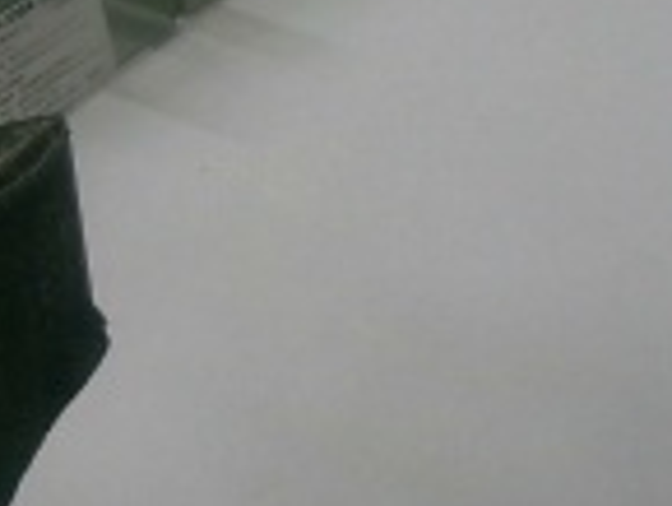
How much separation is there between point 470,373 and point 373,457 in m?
0.023

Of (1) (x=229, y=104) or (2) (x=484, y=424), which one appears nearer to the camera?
(2) (x=484, y=424)

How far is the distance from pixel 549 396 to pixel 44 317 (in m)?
0.099

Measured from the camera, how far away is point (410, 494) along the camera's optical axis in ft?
0.518

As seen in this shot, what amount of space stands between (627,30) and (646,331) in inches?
3.85

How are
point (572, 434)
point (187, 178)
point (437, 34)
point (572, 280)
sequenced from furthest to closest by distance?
1. point (437, 34)
2. point (187, 178)
3. point (572, 280)
4. point (572, 434)

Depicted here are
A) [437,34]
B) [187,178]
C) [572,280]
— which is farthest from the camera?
[437,34]

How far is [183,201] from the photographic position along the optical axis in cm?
21.3

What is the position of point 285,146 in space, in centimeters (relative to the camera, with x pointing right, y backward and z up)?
(-1.1, -22.2, 2.4)

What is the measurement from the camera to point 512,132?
0.218 m

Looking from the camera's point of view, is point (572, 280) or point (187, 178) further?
point (187, 178)

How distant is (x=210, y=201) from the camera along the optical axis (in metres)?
0.212

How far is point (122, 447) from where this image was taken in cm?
17.0

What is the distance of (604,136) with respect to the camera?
0.701 feet

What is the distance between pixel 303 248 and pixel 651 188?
2.83 inches

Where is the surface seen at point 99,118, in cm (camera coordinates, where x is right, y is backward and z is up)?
(-5.4, -23.5, 3.1)

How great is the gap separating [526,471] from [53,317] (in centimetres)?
9.0

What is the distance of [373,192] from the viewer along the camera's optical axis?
20.8cm

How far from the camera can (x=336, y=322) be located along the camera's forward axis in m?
0.185

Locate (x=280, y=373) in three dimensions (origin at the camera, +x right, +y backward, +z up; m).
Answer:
(-0.009, -0.177, -0.021)

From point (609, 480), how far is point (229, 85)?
0.132 metres

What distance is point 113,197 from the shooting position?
0.216 meters

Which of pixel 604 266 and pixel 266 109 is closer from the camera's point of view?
pixel 604 266
